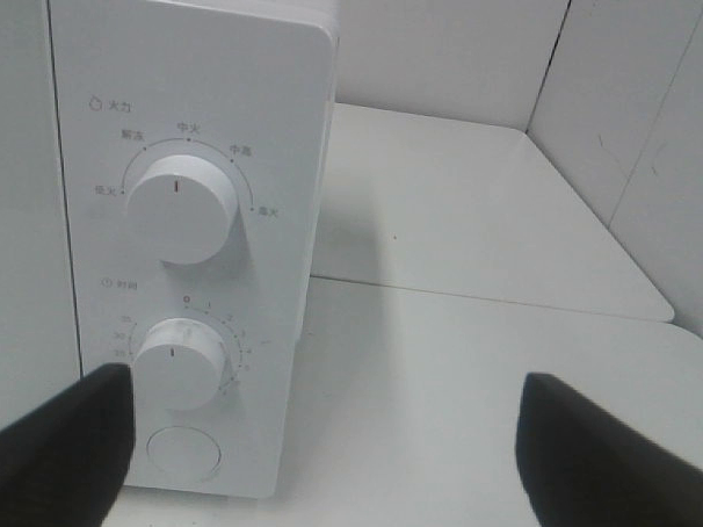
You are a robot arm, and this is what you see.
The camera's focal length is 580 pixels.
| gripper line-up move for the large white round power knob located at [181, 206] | Left: 5 cm / up: 2 cm |
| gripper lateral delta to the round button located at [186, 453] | Left: 7 cm |
